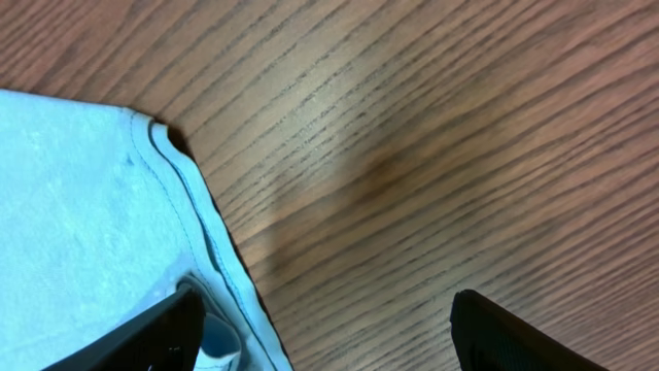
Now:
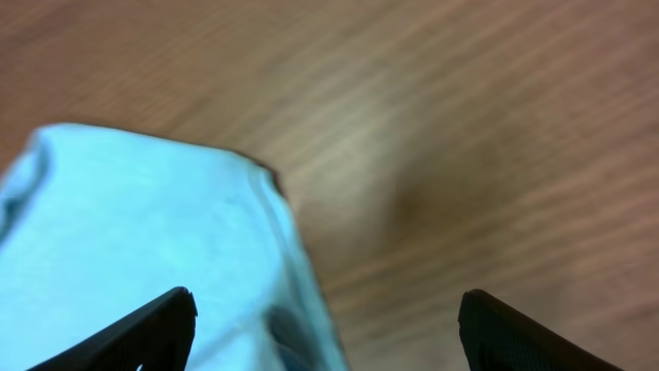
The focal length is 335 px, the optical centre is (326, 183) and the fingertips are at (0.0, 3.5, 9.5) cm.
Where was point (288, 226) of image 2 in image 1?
[198, 187]
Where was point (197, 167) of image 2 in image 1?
[88, 126]
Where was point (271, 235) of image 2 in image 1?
[178, 197]
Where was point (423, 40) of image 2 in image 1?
out of view
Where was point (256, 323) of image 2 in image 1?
[176, 290]
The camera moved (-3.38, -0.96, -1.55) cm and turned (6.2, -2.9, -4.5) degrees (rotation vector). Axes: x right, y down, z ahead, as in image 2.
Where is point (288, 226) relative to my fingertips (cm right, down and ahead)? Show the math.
In image 1: (198, 187)
Lens distortion: small
Without the rotation = (198, 187) rotated by (-6.2, 2.9, 4.5) degrees = (215, 214)
Parallax in x = 215 − 288 = -73 px
Pixels from centre = 215 − 326 = -111 px
Depth = (focal length × move right − pixels from centre × move ahead) ÷ parallax = (335 × (-3.38) − (-111) × (-1.55)) ÷ (-73) = (-1132.3 − 172.05) ÷ (-73) = -1304.35 ÷ (-73) = 17.9 cm
Right of the camera = (x − centre x) × depth ÷ focal length = (288 − 326) × 17.9 ÷ 335 = -2.0 cm
Down from the camera = (y − centre y) × depth ÷ focal length = (226 − 183) × 17.9 ÷ 335 = 2.3 cm
From the fingertips = (right, down, depth) − fingertips = (-2.0, 2.3, 17.9) − (0.0, 3.5, 9.5) = (-2.0, -1.2, 8.4) cm
Between the fingers? no
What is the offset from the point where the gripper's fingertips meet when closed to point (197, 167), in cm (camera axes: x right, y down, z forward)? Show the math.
In image 1: (88, 126)
Lens distortion: small
Without the rotation = (88, 126) rotated by (-6.2, 2.9, 4.5) degrees = (119, 147)
Parallax in x = 119 − 197 = -78 px
Pixels from centre = 119 − 326 = -207 px
Depth = (focal length × move right − pixels from centre × move ahead) ÷ parallax = (335 × (-3.38) − (-207) × (-1.55)) ÷ (-78) = (-1132.3 − 320.85) ÷ (-78) = -1453.15 ÷ (-78) = 18.6 cm
Right of the camera = (x − centre x) × depth ÷ focal length = (197 − 326) × 18.6 ÷ 335 = -7.2 cm
Down from the camera = (y − centre y) × depth ÷ focal length = (167 − 183) × 18.6 ÷ 335 = -0.9 cm
From the fingertips = (right, down, depth) − fingertips = (-7.2, -0.9, 18.6) − (0.0, 3.5, 9.5) = (-7.2, -4.4, 9.1) cm
Between the fingers? no
